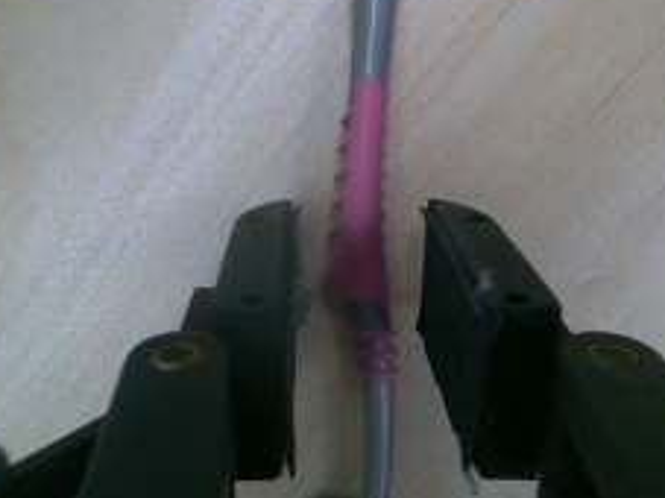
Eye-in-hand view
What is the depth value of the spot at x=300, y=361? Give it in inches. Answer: 4.7 in
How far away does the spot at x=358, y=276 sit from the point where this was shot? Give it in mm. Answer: 97 mm
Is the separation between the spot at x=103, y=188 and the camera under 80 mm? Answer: no
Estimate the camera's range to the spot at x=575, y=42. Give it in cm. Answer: 11.8 cm
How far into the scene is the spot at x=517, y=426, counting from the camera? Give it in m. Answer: 0.079 m
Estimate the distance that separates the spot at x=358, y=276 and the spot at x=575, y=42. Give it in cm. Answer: 6.3 cm
